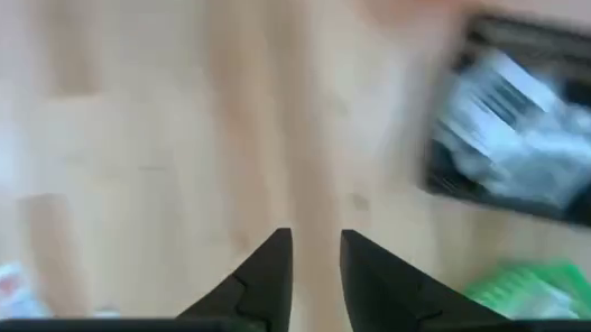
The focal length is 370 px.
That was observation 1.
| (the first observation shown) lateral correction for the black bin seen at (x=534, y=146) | Right |
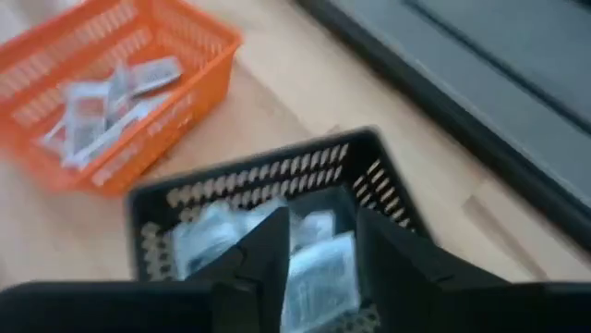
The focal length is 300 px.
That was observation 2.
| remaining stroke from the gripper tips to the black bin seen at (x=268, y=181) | 9 centimetres |
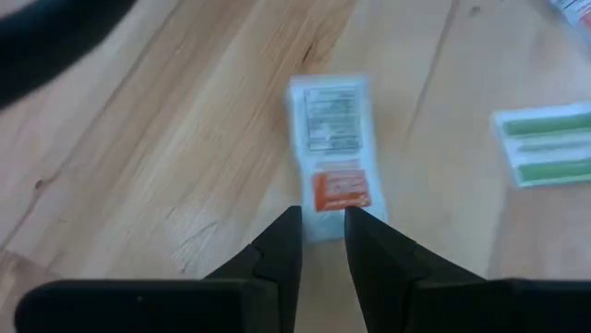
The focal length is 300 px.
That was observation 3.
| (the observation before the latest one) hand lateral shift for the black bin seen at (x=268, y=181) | Left: 3 centimetres |
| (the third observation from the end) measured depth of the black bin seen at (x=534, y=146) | 24 centimetres |
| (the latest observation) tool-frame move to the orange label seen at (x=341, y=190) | Right: 1 centimetre; up: 1 centimetre; forward: 1 centimetre |
